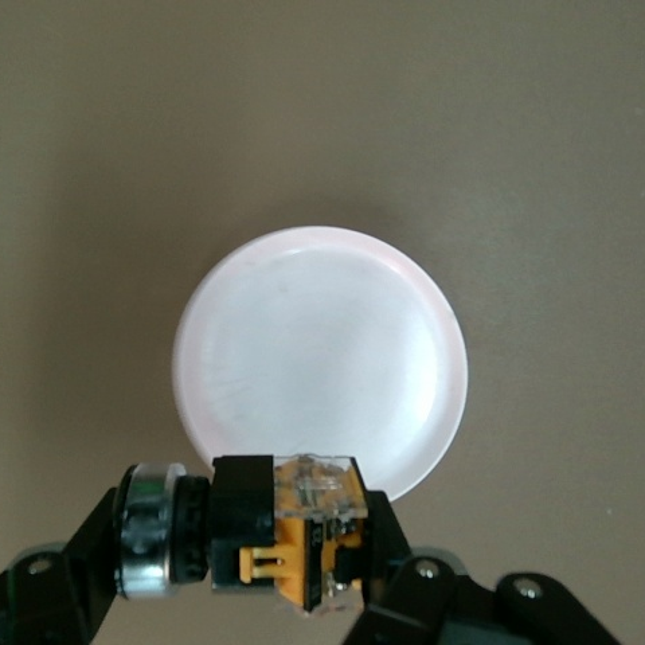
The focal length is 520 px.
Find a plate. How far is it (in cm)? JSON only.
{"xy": [319, 346], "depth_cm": 34.3}
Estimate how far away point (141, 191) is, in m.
0.362
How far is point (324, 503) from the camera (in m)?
0.132
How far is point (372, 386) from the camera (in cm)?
33.7
